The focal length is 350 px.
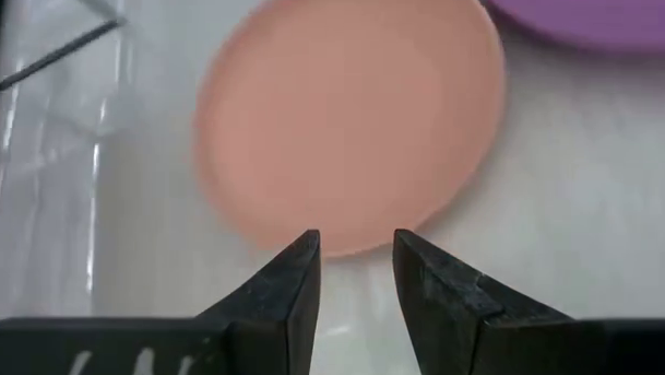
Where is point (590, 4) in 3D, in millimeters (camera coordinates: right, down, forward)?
(142, -101, 195)

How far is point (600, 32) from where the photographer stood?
18.6cm

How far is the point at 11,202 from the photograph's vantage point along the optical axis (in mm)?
341

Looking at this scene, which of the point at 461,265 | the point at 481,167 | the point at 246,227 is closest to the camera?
the point at 461,265

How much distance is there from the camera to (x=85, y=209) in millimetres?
301

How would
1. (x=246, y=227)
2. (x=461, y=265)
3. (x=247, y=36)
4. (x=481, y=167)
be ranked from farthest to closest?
(x=247, y=36)
(x=246, y=227)
(x=481, y=167)
(x=461, y=265)

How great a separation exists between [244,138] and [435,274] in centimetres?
21.1

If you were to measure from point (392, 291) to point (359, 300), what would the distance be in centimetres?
2.0

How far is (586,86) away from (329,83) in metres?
0.152

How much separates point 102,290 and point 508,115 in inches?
12.26

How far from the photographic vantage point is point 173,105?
297 mm

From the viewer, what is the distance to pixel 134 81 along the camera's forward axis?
0.324 meters

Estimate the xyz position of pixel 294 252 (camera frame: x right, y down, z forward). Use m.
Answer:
(-0.009, 0.016, 0.087)

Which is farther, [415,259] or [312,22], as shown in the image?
[312,22]

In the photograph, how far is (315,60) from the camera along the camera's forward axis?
257mm

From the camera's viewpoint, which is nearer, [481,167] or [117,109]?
[481,167]

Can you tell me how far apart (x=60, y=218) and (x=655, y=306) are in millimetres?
415

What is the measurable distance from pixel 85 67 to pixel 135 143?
136 mm

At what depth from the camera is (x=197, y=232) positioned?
0.253 metres

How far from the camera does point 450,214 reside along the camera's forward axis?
0.643ft

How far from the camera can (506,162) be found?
193 mm

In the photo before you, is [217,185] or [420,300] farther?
[217,185]

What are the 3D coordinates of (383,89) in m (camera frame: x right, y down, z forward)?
(0.033, -0.064, 0.231)
